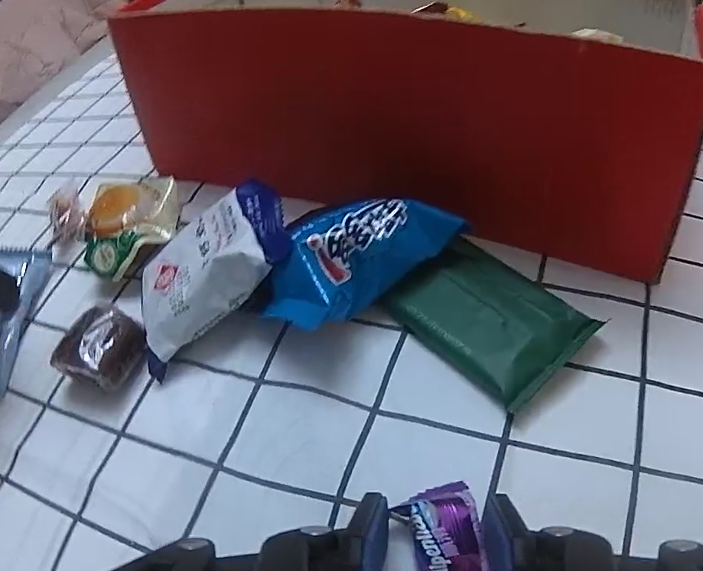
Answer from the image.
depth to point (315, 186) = 281 millimetres.
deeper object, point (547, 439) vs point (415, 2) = Point (415, 2).
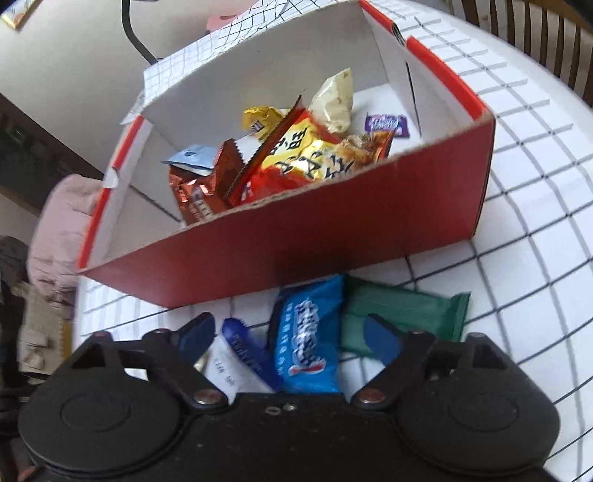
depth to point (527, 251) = 138 millimetres.
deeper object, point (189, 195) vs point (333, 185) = Point (189, 195).
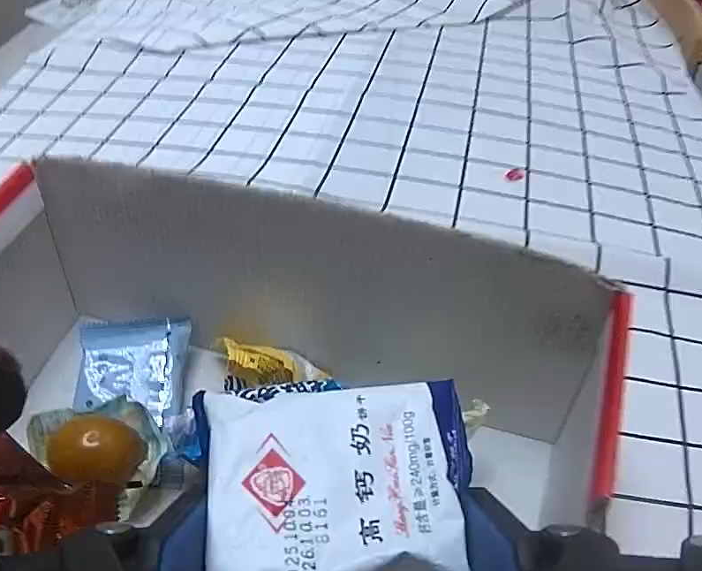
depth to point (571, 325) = 259 millimetres.
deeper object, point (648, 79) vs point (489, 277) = Point (648, 79).
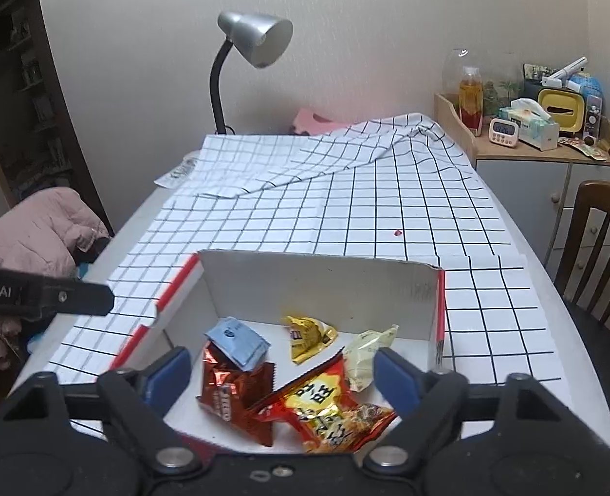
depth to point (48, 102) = 2380 millimetres.
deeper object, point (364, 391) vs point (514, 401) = Point (364, 391).
